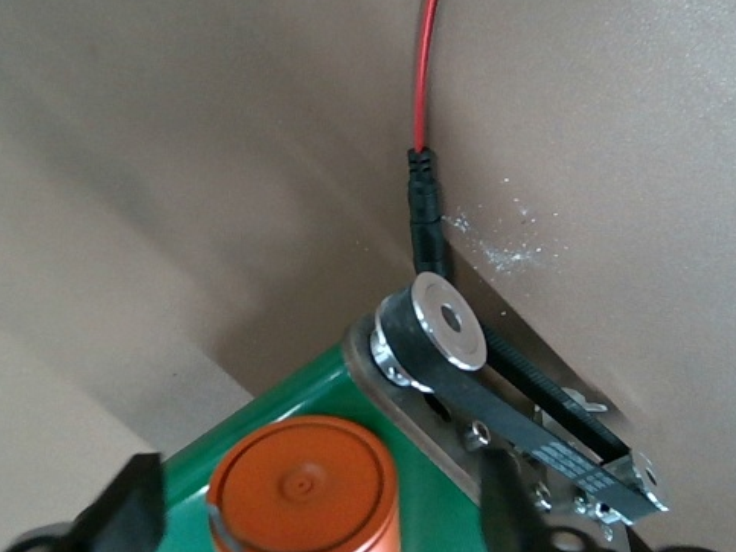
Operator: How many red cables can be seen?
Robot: Just one.
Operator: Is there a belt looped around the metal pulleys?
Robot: Yes, a black toothed belt runs around them.
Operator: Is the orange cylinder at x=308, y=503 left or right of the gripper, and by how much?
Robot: 0.003 metres left.
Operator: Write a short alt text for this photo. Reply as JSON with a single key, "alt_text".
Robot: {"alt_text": "A green device with a black toothed belt running between two metal pulleys, a red cable with a black connector, and a round orange object in front, on a greyish-brown surface."}
